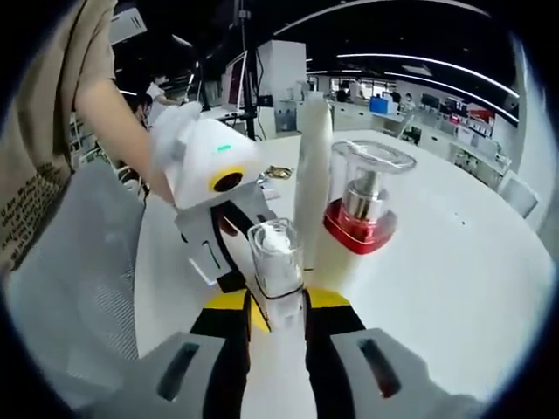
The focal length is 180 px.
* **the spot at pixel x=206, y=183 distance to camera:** 118 millimeters
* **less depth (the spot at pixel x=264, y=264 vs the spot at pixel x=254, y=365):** the spot at pixel x=264, y=264
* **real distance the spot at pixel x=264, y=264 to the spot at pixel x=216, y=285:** 139 millimeters
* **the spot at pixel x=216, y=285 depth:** 203 millimeters
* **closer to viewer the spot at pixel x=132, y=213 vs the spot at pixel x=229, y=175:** the spot at pixel x=229, y=175
